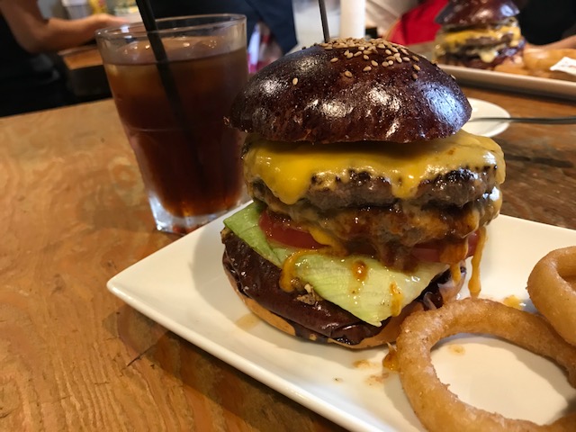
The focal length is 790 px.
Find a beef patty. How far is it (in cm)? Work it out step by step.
Position in the image: (394, 216)
Edge pixels: (252, 196), (499, 211)
Size in pixels = √((499 - 252)² + (211 - 196)²) = 247 px
Real size ≈ 10.2 cm
Distance = focal length × real size / size in pixels = 790 × 10.2 / 247 = 32.6 cm
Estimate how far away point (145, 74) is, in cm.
41.9
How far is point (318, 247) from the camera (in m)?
0.34
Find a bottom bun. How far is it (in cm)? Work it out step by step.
Position in the image: (316, 310)
Edge pixels: (231, 283), (451, 299)
Size in pixels = √((451 - 231)² + (299 - 283)²) = 221 px
Real size ≈ 9.5 cm
Distance = focal length × real size / size in pixels = 790 × 9.5 / 221 = 34.0 cm
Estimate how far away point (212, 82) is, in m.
0.43
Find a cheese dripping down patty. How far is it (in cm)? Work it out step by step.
Position in the image: (369, 159)
Edge pixels: (245, 168), (502, 156)
Size in pixels = √((502 - 245)² + (168 - 156)²) = 257 px
Real size ≈ 10.6 cm
Distance = focal length × real size / size in pixels = 790 × 10.6 / 257 = 32.6 cm
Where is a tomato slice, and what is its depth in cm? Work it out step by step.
Position in the image: (286, 231)
Edge pixels: (259, 219), (322, 247)
Size in pixels = √((322 - 259)² + (247 - 219)²) = 69 px
Real size ≈ 3.0 cm
Distance = focal length × real size / size in pixels = 790 × 3.0 / 69 = 34.3 cm
